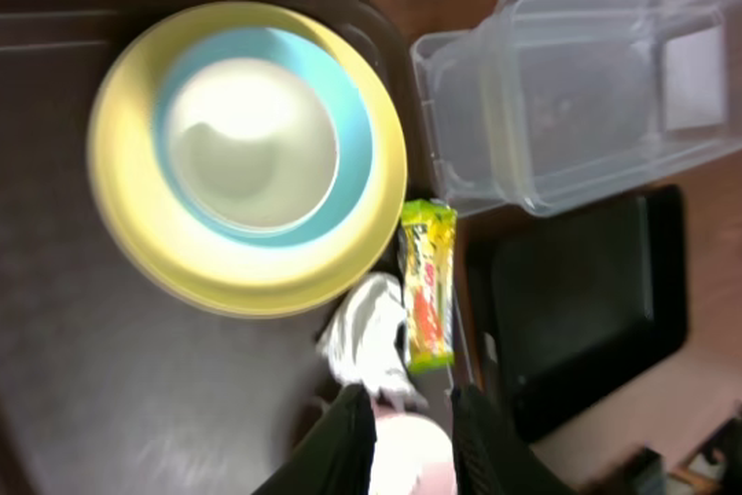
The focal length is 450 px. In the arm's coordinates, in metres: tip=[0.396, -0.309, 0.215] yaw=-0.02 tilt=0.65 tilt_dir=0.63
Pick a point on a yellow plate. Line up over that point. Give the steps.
Yellow plate: pixel (239, 279)
Going straight down, the gripper lands at: (226, 277)
Gap right in the picture ≈ 0.008 m
Gap up in the picture ≈ -0.003 m
Picture right, in the arm's axes = (cos(yaw), sin(yaw)) = (cos(-0.02), sin(-0.02)) = (1.000, -0.020)
Picture up, in the arm's axes = (-sin(yaw), cos(yaw)) = (0.020, 1.000)
Move = gap right × picture right + gap up × picture up = 0.008 × (1.000, -0.020) + (-0.003) × (0.020, 1.000) = (0.008, -0.003) m
New position = tip + move = (0.396, -0.309) + (0.008, -0.003) = (0.404, -0.312) m
Length of the move = √(0.008² + (-0.003)²) = 0.009 m
Lined up to begin with (within 0.02 m)? 0.009 < 0.02, so yes
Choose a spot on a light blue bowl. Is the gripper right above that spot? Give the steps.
Light blue bowl: pixel (272, 46)
Going straight down, the gripper lands at: (226, 277)
Gap right in the picture ≈ 0.025 m
Gap up in the picture ≈ 0.141 m
Picture right, in the arm's axes = (cos(yaw), sin(yaw)) = (cos(-0.02), sin(-0.02)) = (1.000, -0.020)
Picture up, in the arm's axes = (-sin(yaw), cos(yaw)) = (0.020, 1.000)
Move = gap right × picture right + gap up × picture up = 0.025 × (1.000, -0.020) + 0.141 × (0.020, 1.000) = (0.028, 0.140) m
New position = tip + move = (0.396, -0.309) + (0.028, 0.140) = (0.424, -0.169) m
Length of the move = √(0.028² + 0.140²) = 0.143 m
Lined up (within 0.02 m)? 0.143 ≥ 0.02, so no
